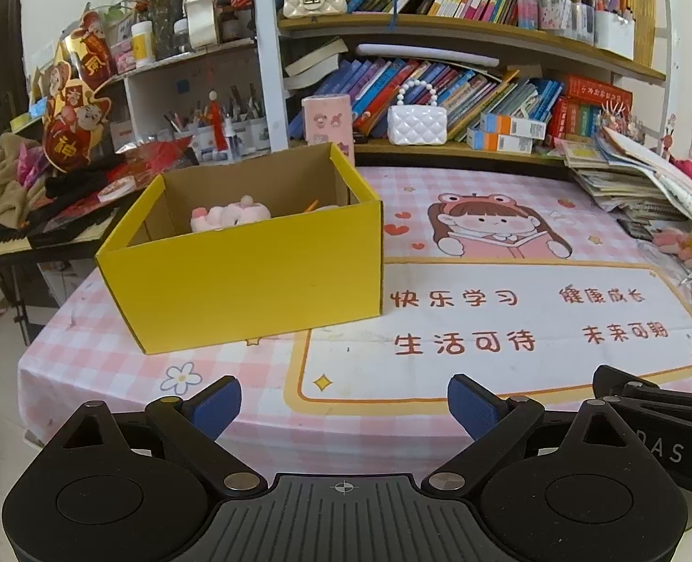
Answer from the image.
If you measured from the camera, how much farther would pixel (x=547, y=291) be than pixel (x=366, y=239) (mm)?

Pixel (x=547, y=291) sits deeper in the scene than pixel (x=366, y=239), by 72 mm.

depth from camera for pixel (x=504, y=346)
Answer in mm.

The scene depth at pixel (x=504, y=346) is 288 mm.

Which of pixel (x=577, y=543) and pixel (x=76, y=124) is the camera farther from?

Depth comparison of pixel (x=577, y=543) and pixel (x=76, y=124): the farther is pixel (x=76, y=124).

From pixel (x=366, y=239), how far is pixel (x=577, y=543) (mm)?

Measured in 3D, the distance from pixel (x=366, y=239) to pixel (x=577, y=543) is 254 mm.

